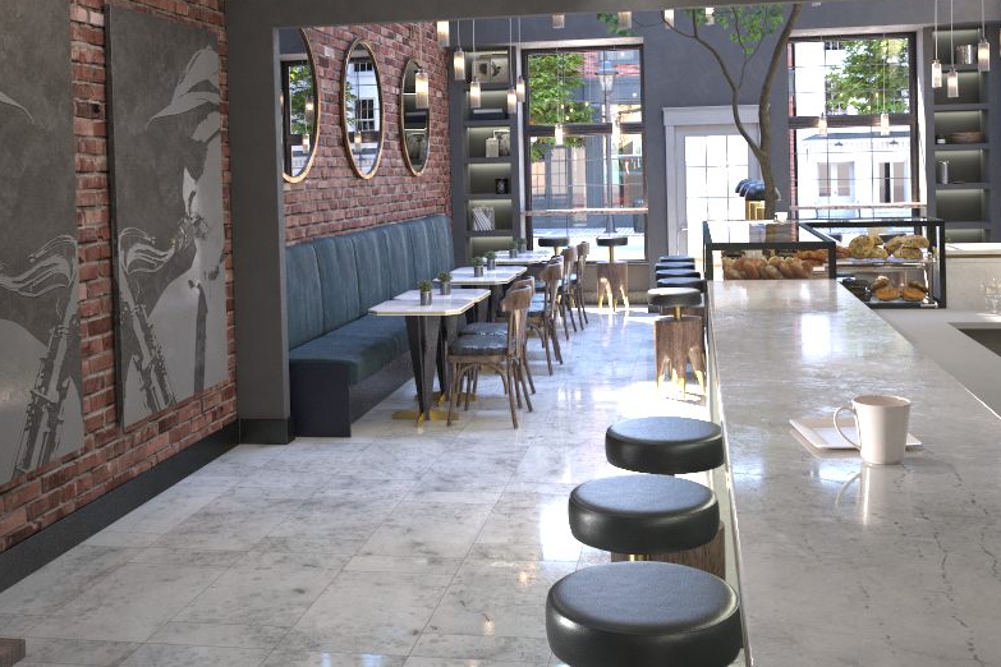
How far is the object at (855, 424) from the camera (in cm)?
190.2
